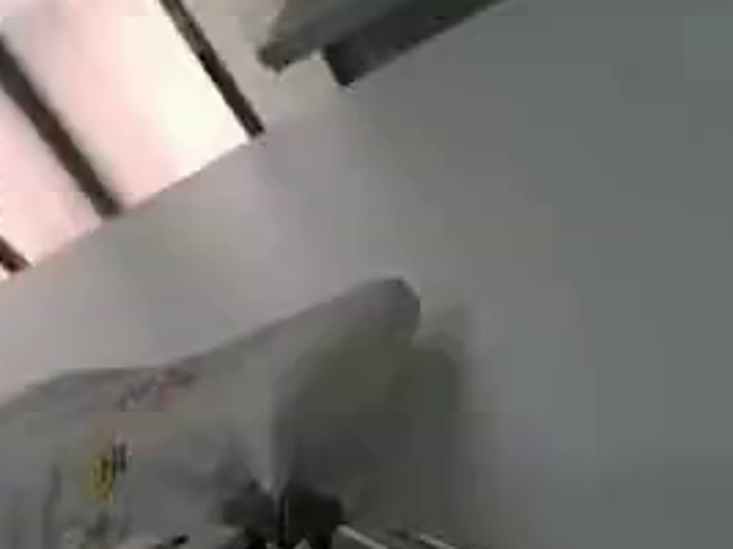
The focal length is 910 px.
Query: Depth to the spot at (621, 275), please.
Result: approx. 11.4 inches
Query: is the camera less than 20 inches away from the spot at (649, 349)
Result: yes
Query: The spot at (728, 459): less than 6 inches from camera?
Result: no
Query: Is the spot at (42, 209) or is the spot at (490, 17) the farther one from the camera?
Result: the spot at (42, 209)
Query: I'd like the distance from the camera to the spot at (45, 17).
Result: approx. 70.2 inches
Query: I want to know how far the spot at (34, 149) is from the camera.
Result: approx. 77.8 inches
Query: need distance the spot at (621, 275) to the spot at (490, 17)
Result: approx. 12.1 inches
